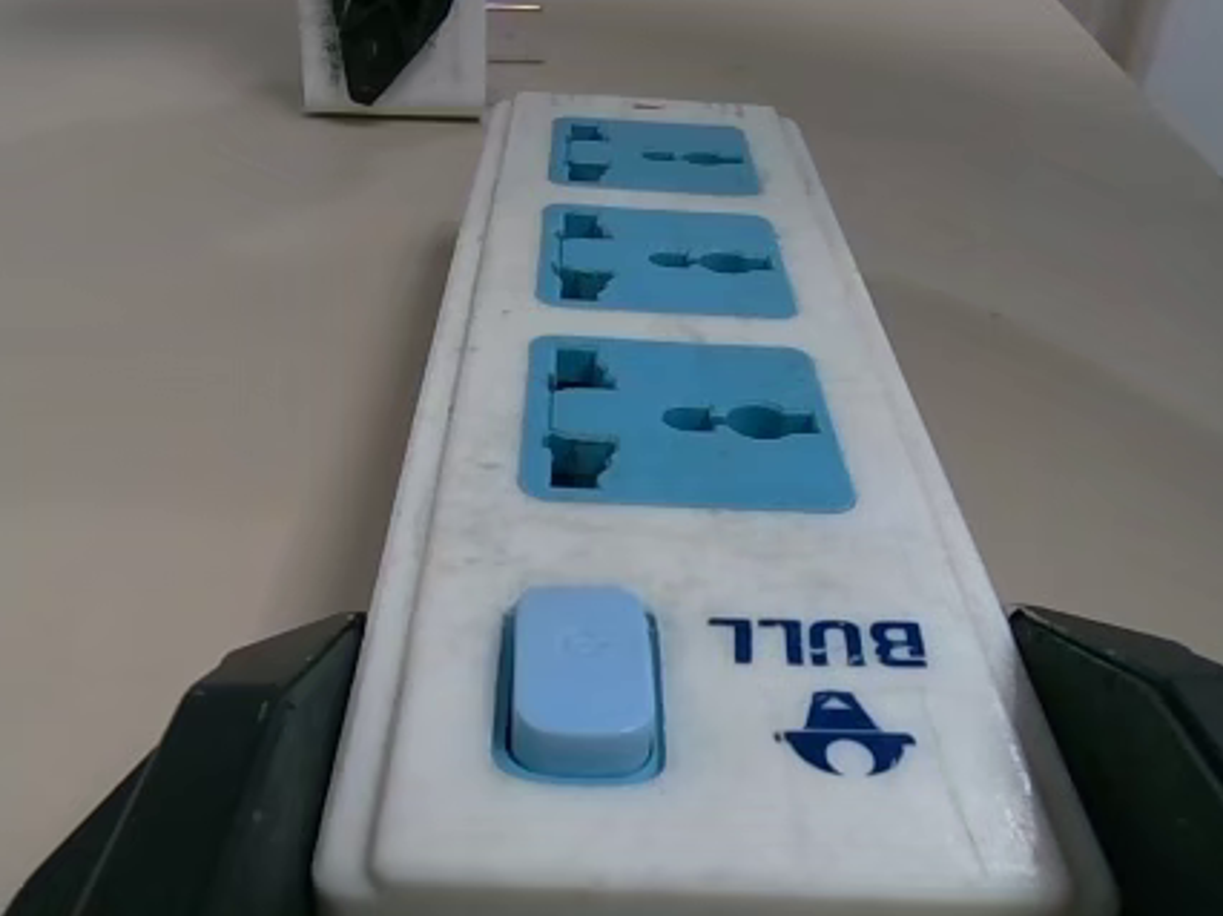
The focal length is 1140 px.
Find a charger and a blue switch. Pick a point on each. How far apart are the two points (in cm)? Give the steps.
Charger: at (317, 55), depth ≈ 25.1 cm
Blue switch: at (581, 679), depth ≈ 8.4 cm
Offset in the image plane ≈ 13.5 cm
Depth offset = 25.1 − 8.4 = 16.7 cm
Straight-line distance = √(offset in the image plane² + depth offset²) = √(13.5² + 16.7²) = 21.5 cm
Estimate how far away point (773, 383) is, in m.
0.125
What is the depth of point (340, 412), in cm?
17.5
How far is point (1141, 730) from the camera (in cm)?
7.6
